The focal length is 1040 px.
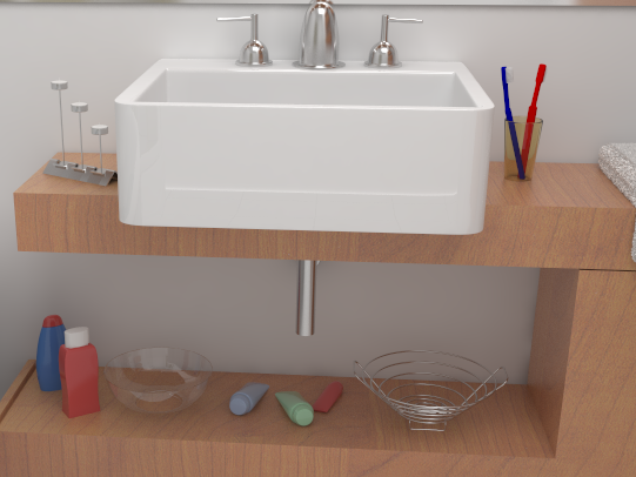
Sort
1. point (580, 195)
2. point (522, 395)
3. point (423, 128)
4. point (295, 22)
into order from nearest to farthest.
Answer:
1. point (423, 128)
2. point (580, 195)
3. point (295, 22)
4. point (522, 395)

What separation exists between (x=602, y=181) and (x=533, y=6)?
1.30 ft

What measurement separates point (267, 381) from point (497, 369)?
0.54 meters

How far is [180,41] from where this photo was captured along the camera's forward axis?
2.30m

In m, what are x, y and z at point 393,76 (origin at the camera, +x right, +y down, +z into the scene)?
(0.15, -0.33, 2.18)

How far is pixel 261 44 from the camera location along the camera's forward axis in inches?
87.3

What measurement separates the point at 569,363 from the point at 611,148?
1.55ft

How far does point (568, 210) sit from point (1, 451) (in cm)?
129

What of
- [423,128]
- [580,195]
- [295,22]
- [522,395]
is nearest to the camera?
[423,128]

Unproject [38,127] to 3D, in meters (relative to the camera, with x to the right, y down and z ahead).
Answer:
(-0.64, -0.26, 2.36)

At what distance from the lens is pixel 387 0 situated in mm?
2257

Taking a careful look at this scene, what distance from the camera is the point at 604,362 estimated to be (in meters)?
2.12

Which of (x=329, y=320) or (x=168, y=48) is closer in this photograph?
(x=168, y=48)

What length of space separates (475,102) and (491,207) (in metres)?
0.25

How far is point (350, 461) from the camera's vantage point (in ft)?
7.22

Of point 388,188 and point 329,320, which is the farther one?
point 329,320

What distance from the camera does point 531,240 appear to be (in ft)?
6.71

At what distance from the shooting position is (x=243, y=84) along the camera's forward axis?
2184mm

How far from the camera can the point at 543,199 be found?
6.80 feet

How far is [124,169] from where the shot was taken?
1.83 meters

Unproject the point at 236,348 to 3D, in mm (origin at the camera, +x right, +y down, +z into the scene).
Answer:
(-197, 267, 2517)

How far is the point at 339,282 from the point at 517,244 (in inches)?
21.1

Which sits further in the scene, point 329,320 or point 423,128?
point 329,320
